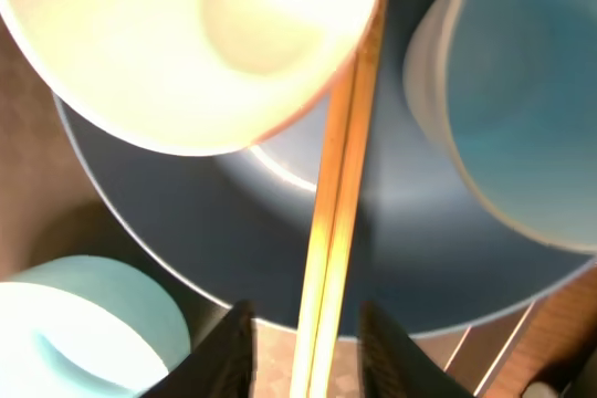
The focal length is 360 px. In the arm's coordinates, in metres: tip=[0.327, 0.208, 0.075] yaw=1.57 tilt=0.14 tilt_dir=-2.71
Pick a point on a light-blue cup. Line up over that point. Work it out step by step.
Light-blue cup: at (530, 70)
Spot straight below the gripper: (303, 266)
Offset right in the image ≈ 0.085 m
Offset up in the image ≈ 0.067 m
Image right, in the arm's axes = (cos(yaw), sin(yaw)) = (cos(1.57), sin(1.57)) = (0.001, 1.000)
Image up, in the arm's axes = (-sin(yaw), cos(yaw)) = (-1.000, 0.001)
Move = offset right × image right + offset up × image up = 0.085 × (0.001, 1.000) + 0.067 × (-1.000, 0.001) = (-0.067, 0.085) m
Goal = tip + move = (0.327, 0.208) + (-0.067, 0.085) = (0.260, 0.293) m
Distance to move = √((-0.067)² + 0.085²) = 0.108 m
Lined up before the move (within 0.02 m)? 0.108 ≥ 0.02, so no
